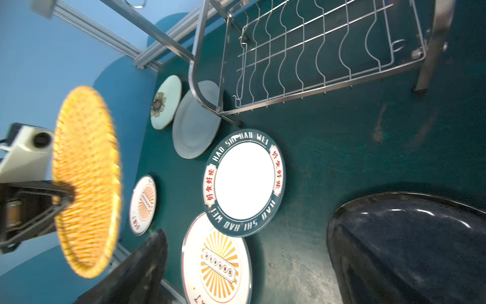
Which side should I shove the orange woven plate at (85, 162) from, right or left, so it slides out of the frame across the more distant side edge?
Options: left | right
Answer:
left
Should a centred tool travel towards or away from the right side of the frame to grab the orange woven plate at (85, 162)?
Options: towards | away from
Answer:
away from
